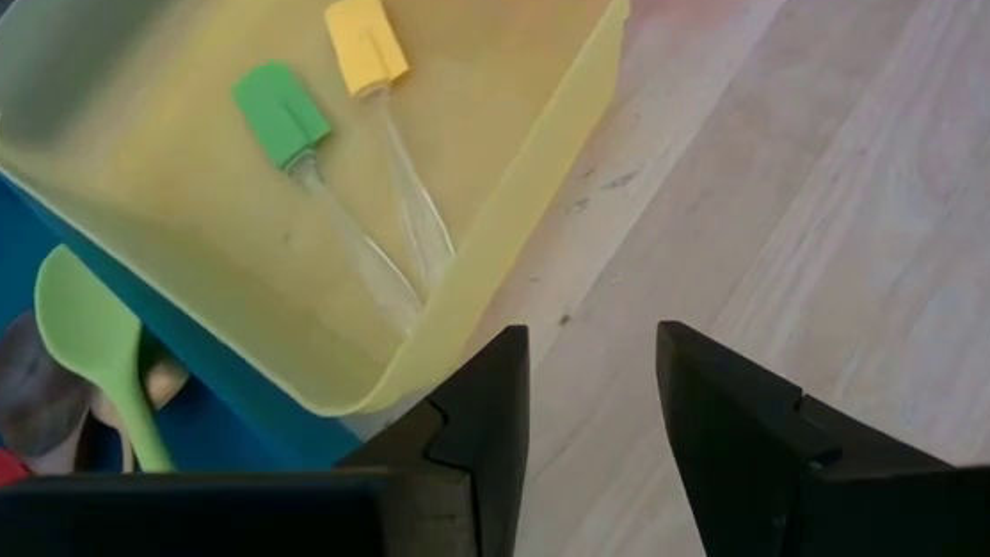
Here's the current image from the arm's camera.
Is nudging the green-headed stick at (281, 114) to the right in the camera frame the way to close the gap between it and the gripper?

yes

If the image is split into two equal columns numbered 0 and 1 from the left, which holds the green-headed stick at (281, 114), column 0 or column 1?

column 0

